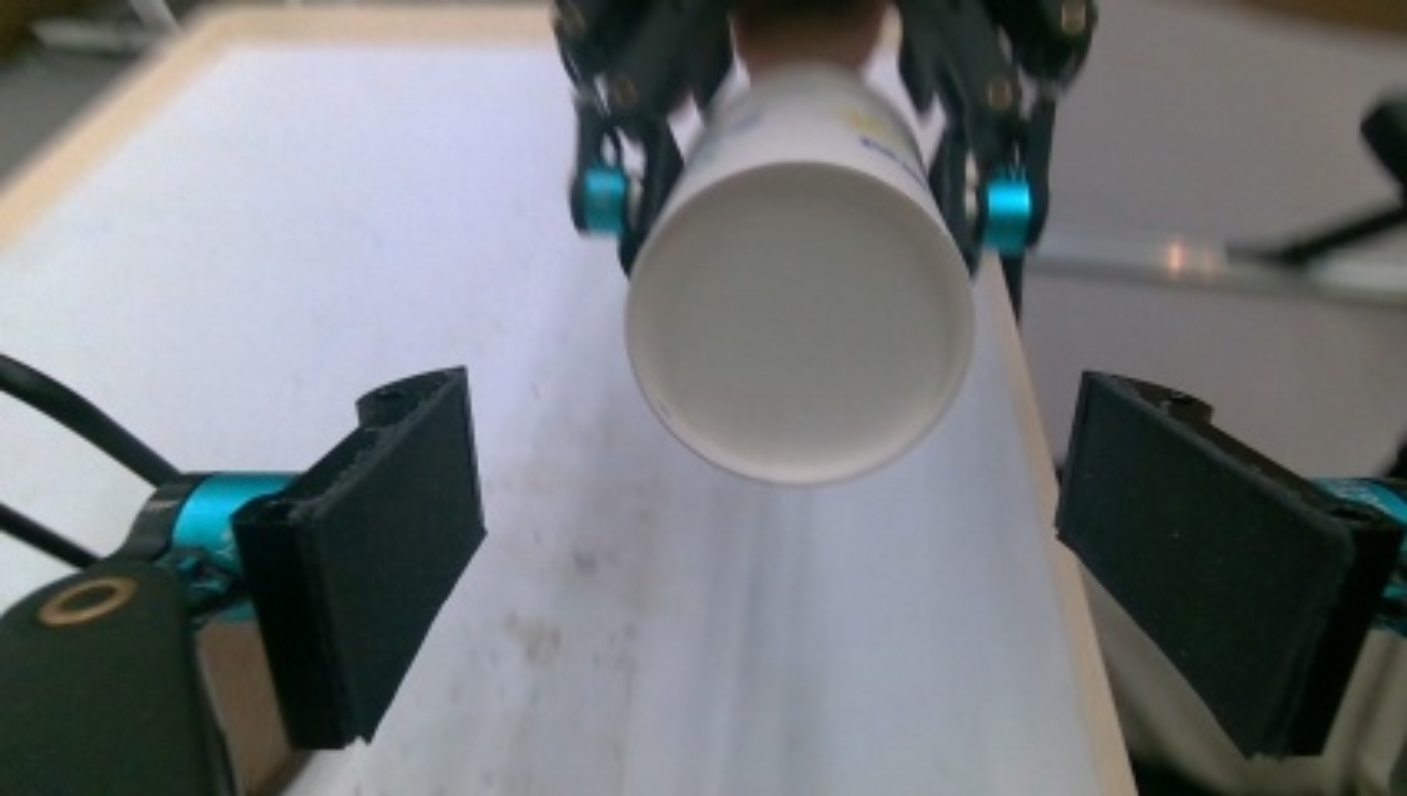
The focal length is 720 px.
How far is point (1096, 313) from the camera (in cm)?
118.4
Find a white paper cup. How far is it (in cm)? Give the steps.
Pixel: (798, 306)
Edges: (628, 348), (939, 223)
Apparent size = sqrt((939 - 628)**2 + (348 - 223)**2) = 335 px
True size ~ 5.0 cm
Depth = focal length * true size / apparent size = 720 * 5.0 / 335 = 10.7 cm
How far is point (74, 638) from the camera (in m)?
0.058
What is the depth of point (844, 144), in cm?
10.8
